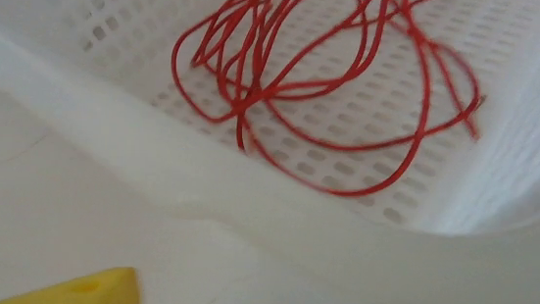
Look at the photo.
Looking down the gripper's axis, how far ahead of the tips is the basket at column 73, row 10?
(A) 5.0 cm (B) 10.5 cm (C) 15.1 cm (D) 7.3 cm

(C)

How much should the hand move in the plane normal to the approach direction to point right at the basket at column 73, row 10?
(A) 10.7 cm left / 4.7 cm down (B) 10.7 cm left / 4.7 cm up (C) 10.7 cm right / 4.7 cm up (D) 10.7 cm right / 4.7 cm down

(B)

